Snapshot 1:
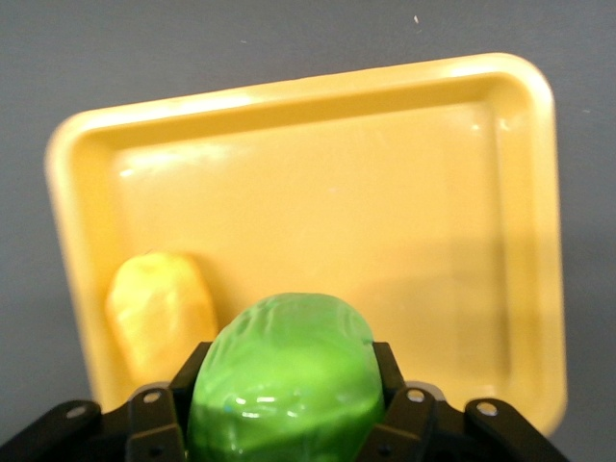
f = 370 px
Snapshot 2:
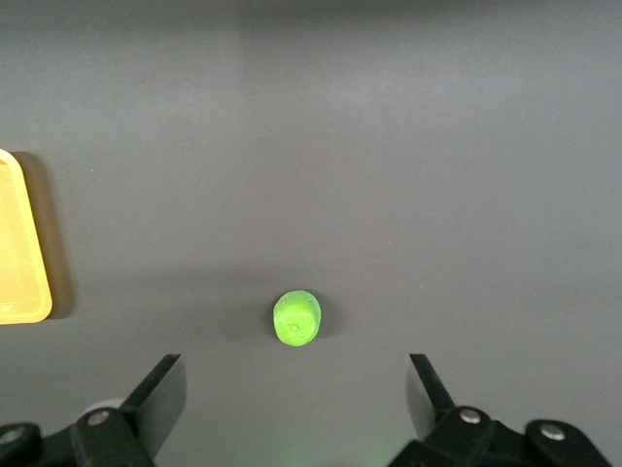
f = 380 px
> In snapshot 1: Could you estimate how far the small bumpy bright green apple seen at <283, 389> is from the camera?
It's 109 mm away.
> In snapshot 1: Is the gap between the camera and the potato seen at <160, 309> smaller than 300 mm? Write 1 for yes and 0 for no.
1
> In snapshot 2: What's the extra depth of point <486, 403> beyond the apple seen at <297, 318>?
About 95 mm further away.
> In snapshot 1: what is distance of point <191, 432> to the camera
It's roughly 110 mm from the lens.
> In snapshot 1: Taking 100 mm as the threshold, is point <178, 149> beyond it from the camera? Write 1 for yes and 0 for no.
1
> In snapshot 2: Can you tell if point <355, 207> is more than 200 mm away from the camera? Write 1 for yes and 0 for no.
1
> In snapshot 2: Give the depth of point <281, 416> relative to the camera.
Approximately 641 mm.
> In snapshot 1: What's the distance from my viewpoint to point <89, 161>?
The depth is 272 mm.
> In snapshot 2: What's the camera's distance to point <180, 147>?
Its depth is about 546 mm.
